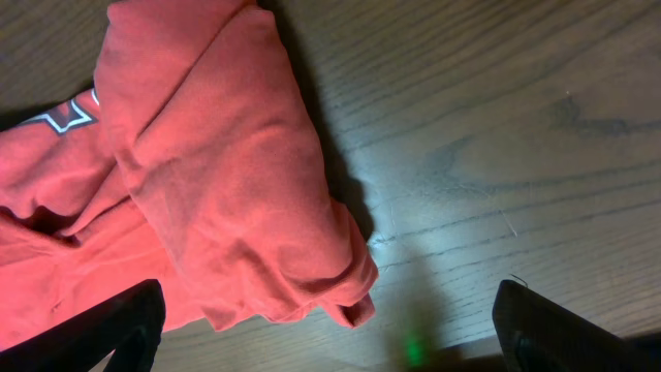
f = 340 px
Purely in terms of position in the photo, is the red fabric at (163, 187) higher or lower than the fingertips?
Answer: The red fabric at (163, 187) is higher in the photo.
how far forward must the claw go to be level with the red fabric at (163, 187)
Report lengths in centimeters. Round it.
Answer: The red fabric at (163, 187) is 9cm ahead.
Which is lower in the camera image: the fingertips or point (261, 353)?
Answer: Point (261, 353) is lower in the camera image.
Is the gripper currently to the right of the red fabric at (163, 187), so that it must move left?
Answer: yes
